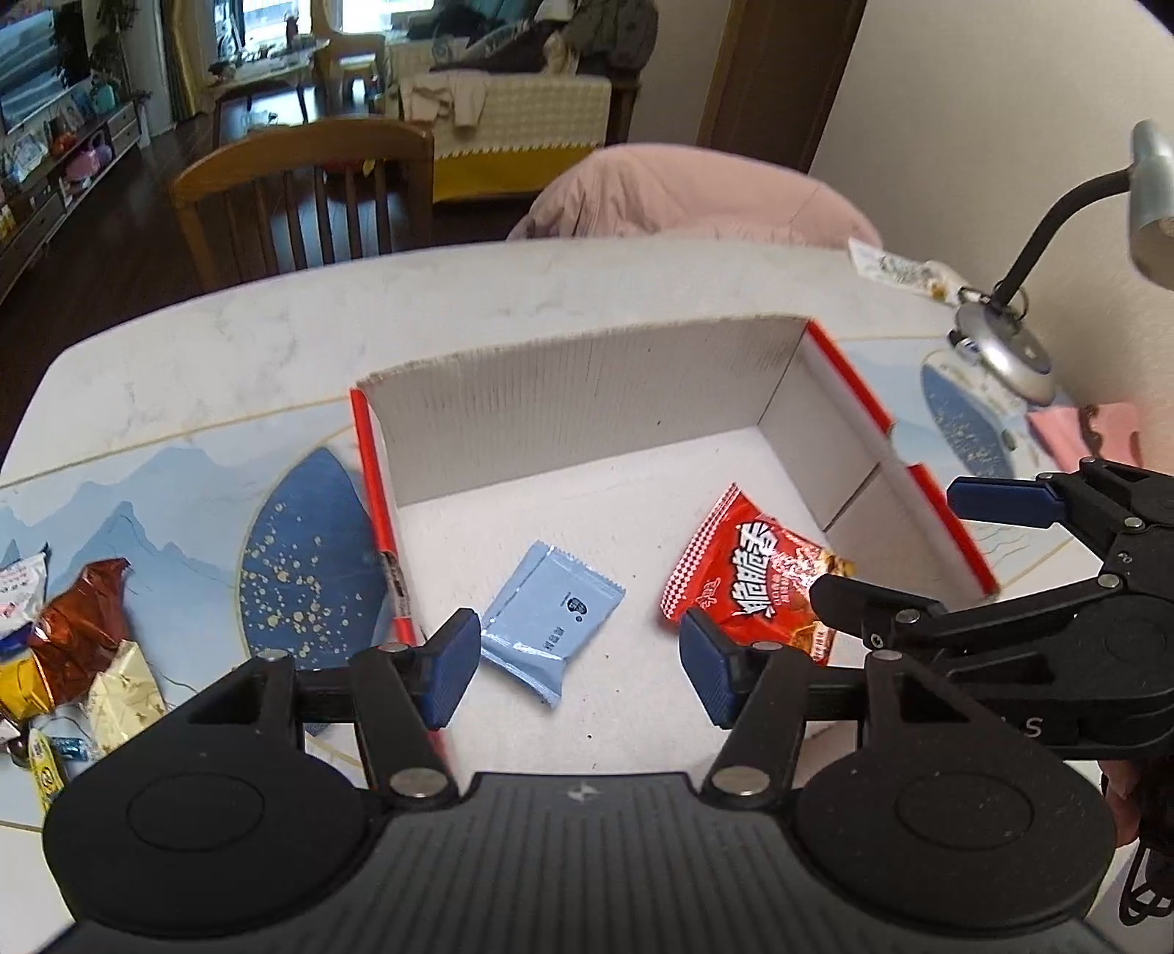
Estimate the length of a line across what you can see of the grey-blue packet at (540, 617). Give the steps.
True span: about 5.4 cm
Edge pixels: (499, 591), (583, 644)
Span in the image = sqrt((583 - 499)^2 + (644 - 591)^2) = 99 px
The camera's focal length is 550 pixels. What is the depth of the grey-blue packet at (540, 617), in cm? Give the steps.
Distance from the camera = focal length * true span / span in the image = 550 * 5.4 / 99 = 30.0 cm
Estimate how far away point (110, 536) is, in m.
0.285
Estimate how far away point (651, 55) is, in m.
1.495
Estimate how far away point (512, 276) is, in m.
0.483
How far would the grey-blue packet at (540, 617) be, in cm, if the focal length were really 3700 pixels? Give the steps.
Distance from the camera = focal length * true span / span in the image = 3700 * 5.4 / 99 = 201.8 cm
